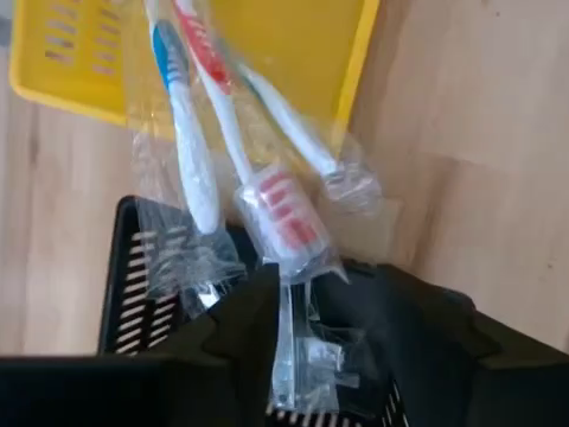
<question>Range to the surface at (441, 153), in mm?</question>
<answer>around 183 millimetres</answer>
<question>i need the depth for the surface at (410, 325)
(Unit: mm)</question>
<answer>around 79 millimetres</answer>
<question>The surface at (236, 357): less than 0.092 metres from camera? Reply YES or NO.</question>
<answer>YES</answer>
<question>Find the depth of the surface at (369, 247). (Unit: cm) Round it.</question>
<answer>around 20 centimetres</answer>
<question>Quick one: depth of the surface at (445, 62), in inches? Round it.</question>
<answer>around 7 inches</answer>
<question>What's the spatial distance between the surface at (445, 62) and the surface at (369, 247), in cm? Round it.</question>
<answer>around 10 centimetres</answer>
